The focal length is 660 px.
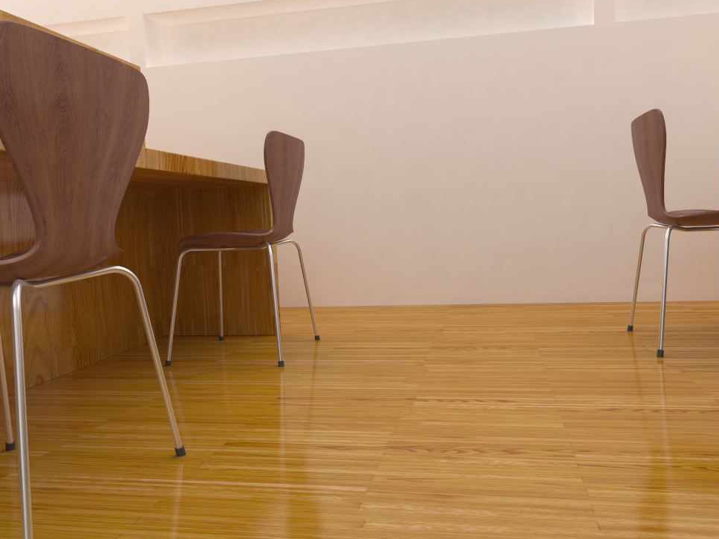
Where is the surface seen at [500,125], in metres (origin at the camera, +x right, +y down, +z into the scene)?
(0.63, -0.64, 2.95)

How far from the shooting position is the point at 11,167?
1364 millimetres

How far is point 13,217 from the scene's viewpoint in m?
1.74

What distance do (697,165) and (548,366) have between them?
5.09 ft

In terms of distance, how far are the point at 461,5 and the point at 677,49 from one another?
38.9 inches

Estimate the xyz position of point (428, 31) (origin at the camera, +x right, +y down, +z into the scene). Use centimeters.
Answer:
(34, -115, 319)

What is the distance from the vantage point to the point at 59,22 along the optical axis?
3328 millimetres

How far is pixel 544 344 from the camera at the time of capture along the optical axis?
2064 mm

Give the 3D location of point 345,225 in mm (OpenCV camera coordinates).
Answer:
(-65, -210, 3127)

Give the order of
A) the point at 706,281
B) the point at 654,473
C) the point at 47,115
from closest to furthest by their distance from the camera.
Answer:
the point at 47,115 < the point at 654,473 < the point at 706,281

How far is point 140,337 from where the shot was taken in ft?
7.71

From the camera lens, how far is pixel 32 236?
1.81 metres

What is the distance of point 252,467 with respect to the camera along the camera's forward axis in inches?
44.9

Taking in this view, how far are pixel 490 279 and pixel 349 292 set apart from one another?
2.18 ft

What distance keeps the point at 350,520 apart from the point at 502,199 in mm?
2253

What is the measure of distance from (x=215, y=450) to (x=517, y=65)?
7.55ft

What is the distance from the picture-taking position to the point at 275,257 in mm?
2433

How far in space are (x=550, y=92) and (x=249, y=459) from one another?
2.29m

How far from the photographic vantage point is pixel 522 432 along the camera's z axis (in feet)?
4.14

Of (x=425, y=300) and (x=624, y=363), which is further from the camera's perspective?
(x=425, y=300)

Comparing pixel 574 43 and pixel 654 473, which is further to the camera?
pixel 574 43

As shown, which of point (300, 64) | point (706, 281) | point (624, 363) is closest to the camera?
point (624, 363)
